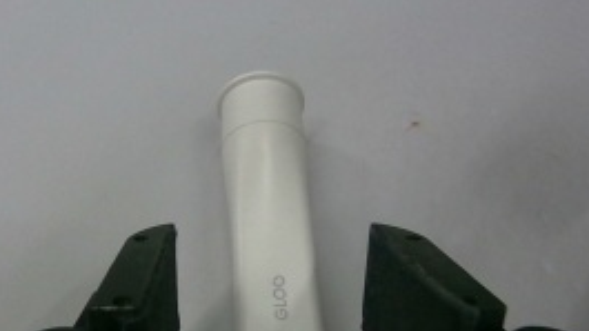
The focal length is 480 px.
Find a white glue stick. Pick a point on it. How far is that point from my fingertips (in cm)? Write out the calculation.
Where the fingertips would meet: pixel (273, 261), depth ≈ 11.4 cm
White glue stick: pixel (274, 247), depth ≈ 11.6 cm
Ahead = object depth - fingertip depth = 11.6 - 11.4 = 0.2 cm
Right of the fingertips ≈ 0.0 cm
Down from the fingertips ≈ -0.3 cm
Distance = √(ahead² + right² + down²) = √(0.2² + 0.0² + (-0.3)²) = 0.4 cm
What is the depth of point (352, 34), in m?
0.189
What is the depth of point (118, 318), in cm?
7.0
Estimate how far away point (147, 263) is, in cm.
8.5
